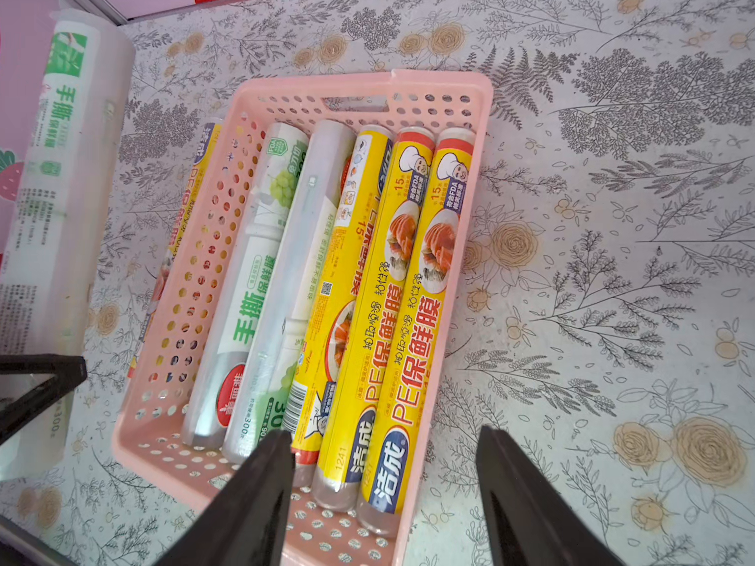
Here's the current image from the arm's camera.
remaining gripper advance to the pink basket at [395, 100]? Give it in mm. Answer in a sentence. In the gripper's forward direction, the gap from the tips to the pink basket at [395, 100] measures 268mm.
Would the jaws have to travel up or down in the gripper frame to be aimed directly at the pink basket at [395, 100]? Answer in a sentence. For pointing at the pink basket at [395, 100], the required vertical shift in the gripper's own frame is up.
